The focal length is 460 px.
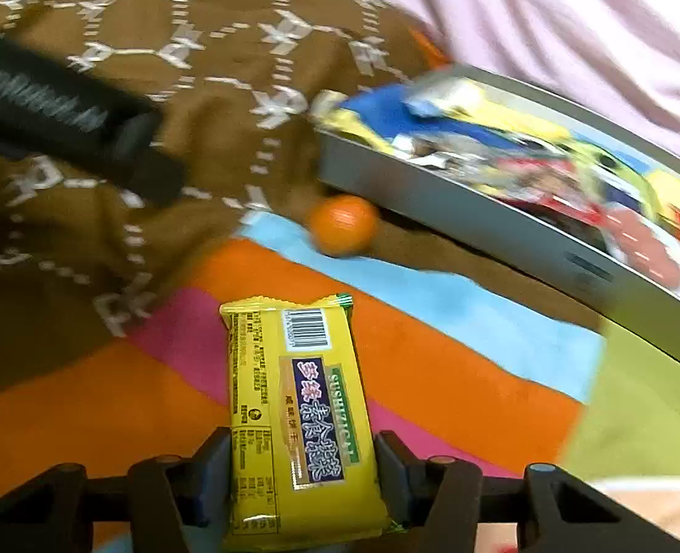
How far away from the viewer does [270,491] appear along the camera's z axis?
0.114m

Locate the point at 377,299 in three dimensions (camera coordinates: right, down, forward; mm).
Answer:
(17, 11, 208)

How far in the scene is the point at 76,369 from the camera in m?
0.163

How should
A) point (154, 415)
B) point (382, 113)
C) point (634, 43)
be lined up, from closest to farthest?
point (154, 415), point (382, 113), point (634, 43)

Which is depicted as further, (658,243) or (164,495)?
(658,243)

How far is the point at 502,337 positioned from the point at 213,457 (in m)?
0.142

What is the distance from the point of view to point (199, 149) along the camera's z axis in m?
0.236

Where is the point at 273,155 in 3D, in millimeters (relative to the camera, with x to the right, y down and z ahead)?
(-39, -73, 267)

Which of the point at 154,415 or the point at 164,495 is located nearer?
the point at 164,495

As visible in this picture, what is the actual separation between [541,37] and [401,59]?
0.168 metres

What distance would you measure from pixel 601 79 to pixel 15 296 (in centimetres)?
48.8

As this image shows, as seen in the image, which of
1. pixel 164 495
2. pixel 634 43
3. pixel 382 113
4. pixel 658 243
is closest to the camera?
pixel 164 495

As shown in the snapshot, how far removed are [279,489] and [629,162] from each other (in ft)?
1.333

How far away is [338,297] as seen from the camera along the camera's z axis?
158 millimetres

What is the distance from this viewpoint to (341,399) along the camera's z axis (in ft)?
0.441

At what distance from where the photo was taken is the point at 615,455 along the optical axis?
160 millimetres

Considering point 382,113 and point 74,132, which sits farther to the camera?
point 382,113

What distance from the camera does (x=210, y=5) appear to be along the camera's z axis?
29.3cm

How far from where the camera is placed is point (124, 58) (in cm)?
26.9

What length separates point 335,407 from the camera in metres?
0.132

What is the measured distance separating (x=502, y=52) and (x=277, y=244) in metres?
0.337

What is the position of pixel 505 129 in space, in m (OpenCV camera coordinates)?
(0.147, -0.132, 0.372)

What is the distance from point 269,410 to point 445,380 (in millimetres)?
83
